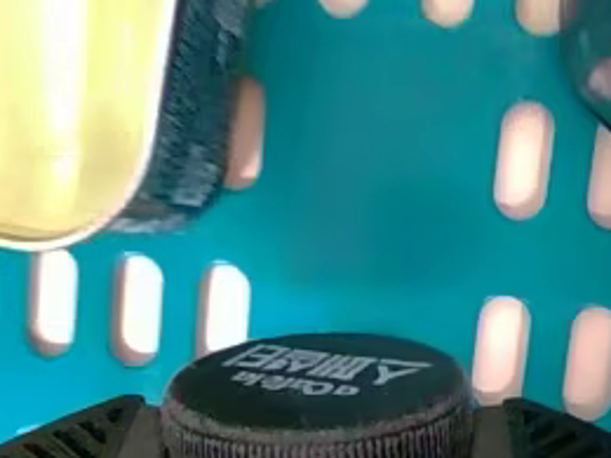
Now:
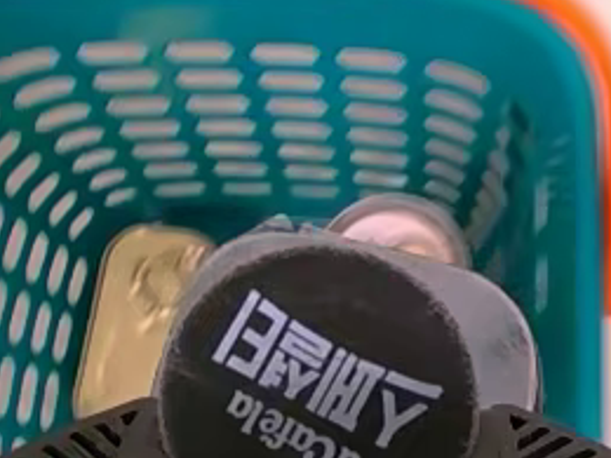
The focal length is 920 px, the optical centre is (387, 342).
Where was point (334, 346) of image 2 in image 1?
moved
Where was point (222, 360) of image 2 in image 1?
moved
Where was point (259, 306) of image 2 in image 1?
moved
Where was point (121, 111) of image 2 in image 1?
out of view
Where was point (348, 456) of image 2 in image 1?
moved
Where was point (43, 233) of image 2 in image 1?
out of view
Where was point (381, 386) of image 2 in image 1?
moved
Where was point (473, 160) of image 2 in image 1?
out of view
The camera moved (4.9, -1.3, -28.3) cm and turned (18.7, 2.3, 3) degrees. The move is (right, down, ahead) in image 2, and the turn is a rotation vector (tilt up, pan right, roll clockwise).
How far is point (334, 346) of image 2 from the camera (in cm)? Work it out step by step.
Match in image 1: it moved, so can't triangulate
Depth by eye: about 10.9 cm
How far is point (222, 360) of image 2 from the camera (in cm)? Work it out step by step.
Match in image 1: it moved, so can't triangulate
Depth by eye: about 10.8 cm
